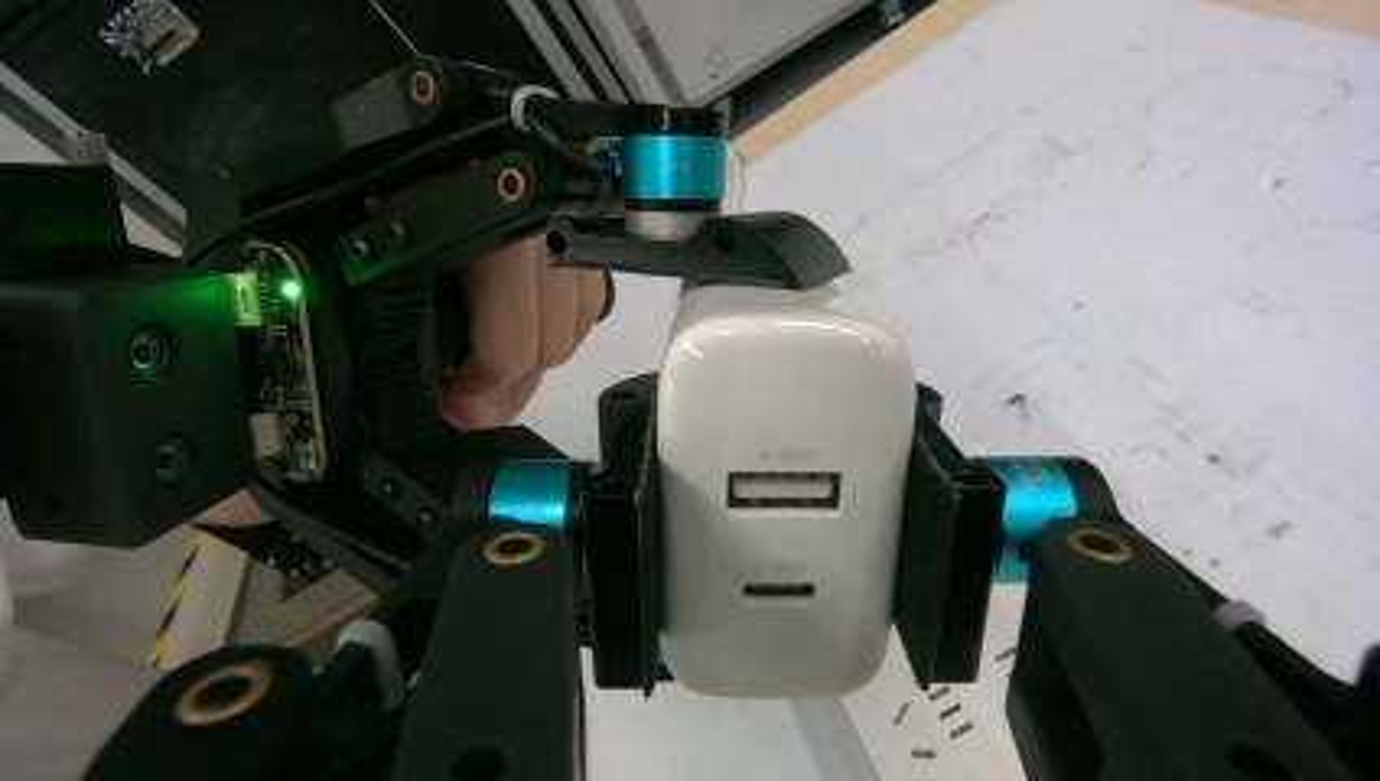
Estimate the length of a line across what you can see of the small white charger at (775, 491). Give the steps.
Actual span ≈ 2.9 cm
Opposite edges: (662, 491), (903, 491)
Span in the image = 903 − 662 = 241 px
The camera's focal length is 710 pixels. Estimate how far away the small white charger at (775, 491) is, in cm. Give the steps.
Depth = focal length × actual span / span in the image = 710 × 2.9 / 241 = 8.5 cm
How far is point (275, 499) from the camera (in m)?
0.148
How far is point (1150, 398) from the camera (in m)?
0.286
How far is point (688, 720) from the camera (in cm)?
29.8
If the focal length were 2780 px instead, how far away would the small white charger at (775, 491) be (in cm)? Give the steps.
Depth = focal length × actual span / span in the image = 2780 × 2.9 / 241 = 33.5 cm
